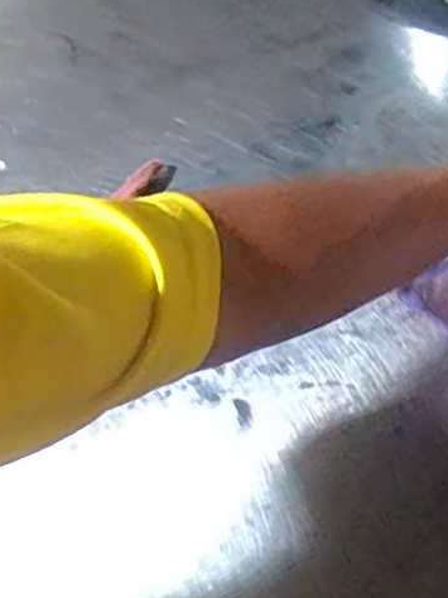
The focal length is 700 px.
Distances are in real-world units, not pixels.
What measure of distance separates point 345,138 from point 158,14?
281 millimetres

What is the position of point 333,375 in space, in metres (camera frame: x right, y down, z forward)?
(0.081, 0.056, 0.523)

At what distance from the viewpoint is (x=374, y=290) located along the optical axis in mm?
391

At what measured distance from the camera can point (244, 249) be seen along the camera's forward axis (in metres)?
0.349

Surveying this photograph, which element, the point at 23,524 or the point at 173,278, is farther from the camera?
the point at 23,524

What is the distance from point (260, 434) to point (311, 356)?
6.6 cm

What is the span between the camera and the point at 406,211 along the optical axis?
0.371m

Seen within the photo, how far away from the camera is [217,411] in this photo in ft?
1.718

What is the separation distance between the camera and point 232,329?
1.189ft

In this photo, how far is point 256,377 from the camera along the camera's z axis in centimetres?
52.5

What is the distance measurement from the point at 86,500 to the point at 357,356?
0.701ft

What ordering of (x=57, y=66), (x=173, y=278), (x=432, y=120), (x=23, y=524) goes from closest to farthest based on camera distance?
(x=173, y=278) < (x=23, y=524) < (x=432, y=120) < (x=57, y=66)

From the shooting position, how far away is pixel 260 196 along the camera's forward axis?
341 mm

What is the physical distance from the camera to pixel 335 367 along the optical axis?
0.524m

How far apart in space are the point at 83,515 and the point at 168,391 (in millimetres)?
97

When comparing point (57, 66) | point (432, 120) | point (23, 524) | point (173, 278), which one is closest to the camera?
point (173, 278)

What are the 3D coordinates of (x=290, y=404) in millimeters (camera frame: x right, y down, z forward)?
(49, 76, 522)

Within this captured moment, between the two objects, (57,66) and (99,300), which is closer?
(99,300)

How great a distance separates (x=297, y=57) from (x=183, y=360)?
489 mm

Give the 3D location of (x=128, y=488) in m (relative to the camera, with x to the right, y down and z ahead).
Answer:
(-0.065, 0.130, 0.520)

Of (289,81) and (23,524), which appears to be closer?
(23,524)

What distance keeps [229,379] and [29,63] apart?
1.315 feet

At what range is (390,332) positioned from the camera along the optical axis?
1.737 feet
